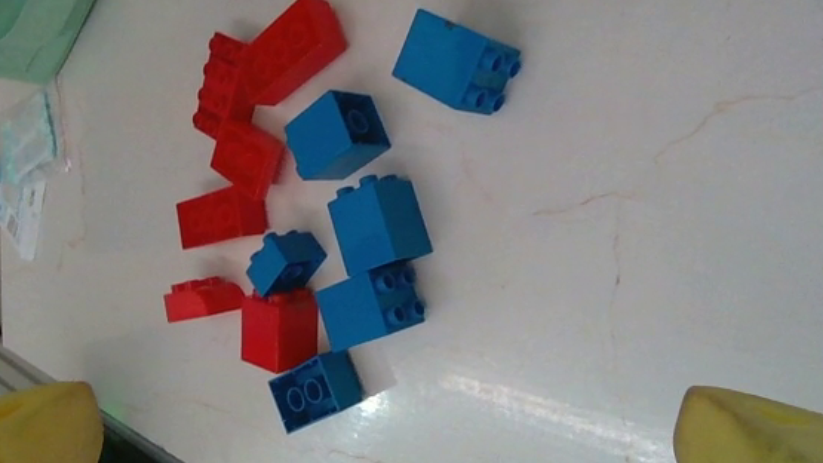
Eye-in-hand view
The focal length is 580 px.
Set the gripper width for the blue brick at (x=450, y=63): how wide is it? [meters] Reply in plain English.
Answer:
For the blue brick at (x=450, y=63), the width is 0.031 m.
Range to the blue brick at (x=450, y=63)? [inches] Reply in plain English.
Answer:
From the viewpoint of this photo, the blue brick at (x=450, y=63) is 9.5 in away.
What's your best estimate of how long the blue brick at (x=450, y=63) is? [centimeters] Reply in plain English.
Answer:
Based on the photo, the length of the blue brick at (x=450, y=63) is estimated at 4.8 cm.
